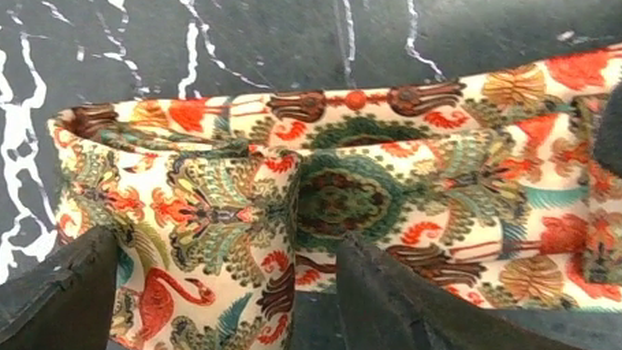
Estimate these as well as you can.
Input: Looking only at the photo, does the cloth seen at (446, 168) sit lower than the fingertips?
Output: No.
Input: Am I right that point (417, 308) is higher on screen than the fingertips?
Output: No.
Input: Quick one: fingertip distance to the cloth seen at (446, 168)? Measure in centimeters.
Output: Roughly 5.9 cm.
